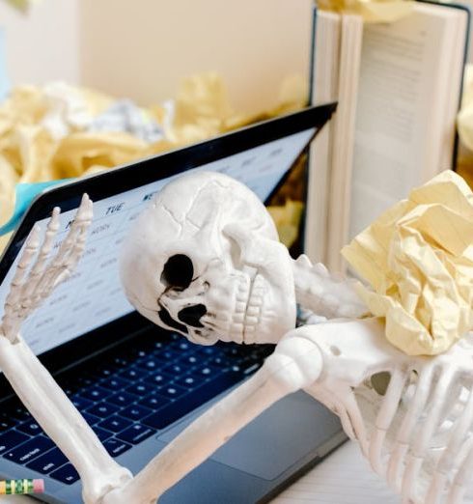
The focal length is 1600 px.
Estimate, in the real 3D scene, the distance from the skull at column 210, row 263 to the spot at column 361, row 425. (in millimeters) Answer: 134
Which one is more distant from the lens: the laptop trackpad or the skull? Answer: laptop trackpad
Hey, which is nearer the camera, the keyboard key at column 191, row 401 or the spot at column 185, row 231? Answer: spot at column 185, row 231
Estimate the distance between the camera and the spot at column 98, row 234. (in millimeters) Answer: 1071
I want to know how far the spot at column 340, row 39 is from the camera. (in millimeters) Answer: 1288
